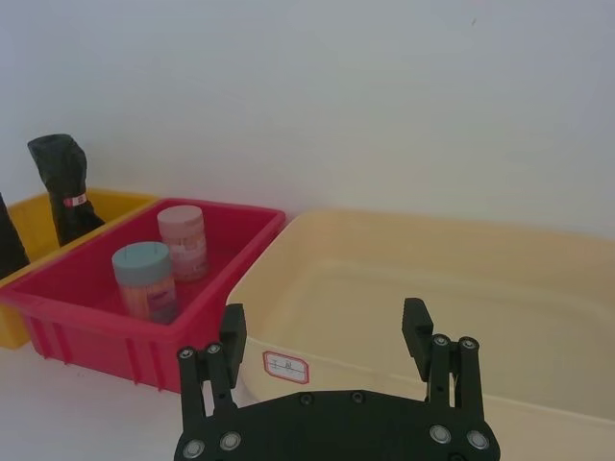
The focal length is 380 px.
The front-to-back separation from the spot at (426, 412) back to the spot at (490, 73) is 24.9 centimetres.
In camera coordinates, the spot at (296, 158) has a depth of 45.0 centimetres.
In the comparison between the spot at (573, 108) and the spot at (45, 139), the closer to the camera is the spot at (573, 108).
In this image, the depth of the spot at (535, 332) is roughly 34.4 centimetres.
